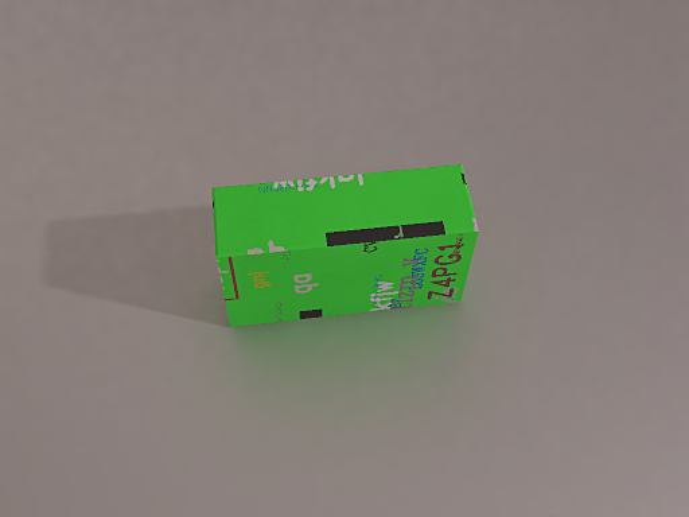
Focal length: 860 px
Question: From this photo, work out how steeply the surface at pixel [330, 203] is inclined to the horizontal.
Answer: 0 deg

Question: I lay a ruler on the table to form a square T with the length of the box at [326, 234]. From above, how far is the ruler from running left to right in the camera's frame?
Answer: 82 deg

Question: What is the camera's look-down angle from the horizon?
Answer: 58 deg

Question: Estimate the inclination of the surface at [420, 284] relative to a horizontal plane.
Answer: 90 deg

